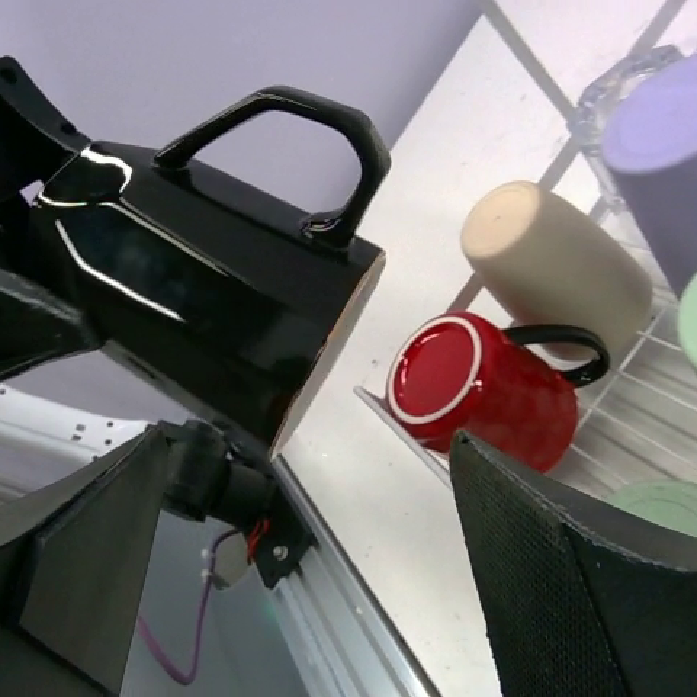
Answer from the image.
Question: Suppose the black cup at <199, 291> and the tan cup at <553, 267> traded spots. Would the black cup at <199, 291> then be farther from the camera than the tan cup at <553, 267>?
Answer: Yes

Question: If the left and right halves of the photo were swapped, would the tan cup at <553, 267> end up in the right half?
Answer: No

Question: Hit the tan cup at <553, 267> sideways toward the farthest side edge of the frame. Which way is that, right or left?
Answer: Left

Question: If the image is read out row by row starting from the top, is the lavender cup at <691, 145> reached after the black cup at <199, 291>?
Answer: No

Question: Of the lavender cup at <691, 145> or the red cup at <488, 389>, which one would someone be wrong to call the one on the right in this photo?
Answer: The red cup

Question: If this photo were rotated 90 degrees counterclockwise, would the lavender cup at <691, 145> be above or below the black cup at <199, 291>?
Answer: Above

